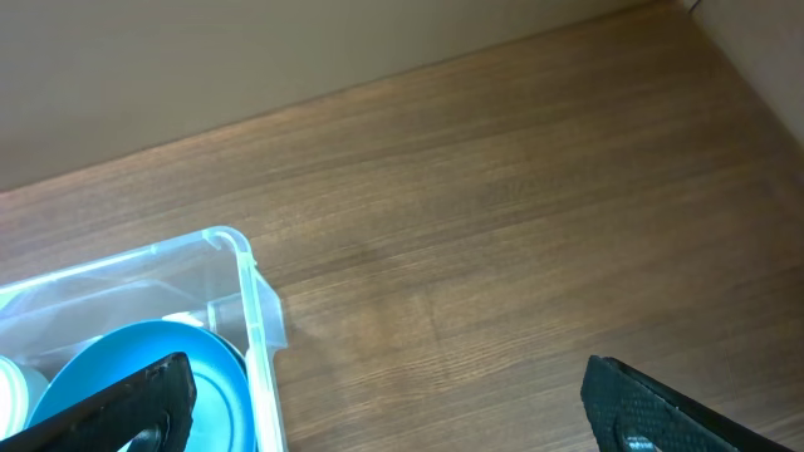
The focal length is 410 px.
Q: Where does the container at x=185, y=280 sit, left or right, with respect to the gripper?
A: left
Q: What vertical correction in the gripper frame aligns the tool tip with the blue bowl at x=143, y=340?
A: down by 7.0 in
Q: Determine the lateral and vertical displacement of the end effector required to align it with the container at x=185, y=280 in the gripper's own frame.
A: left by 7.7 in and down by 5.1 in
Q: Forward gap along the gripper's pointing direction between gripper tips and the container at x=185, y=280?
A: 9.5 in
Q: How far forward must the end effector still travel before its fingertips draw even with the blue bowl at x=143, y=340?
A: 8.6 in
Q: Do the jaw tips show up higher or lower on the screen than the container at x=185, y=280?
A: lower
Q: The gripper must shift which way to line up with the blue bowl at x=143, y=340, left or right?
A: left
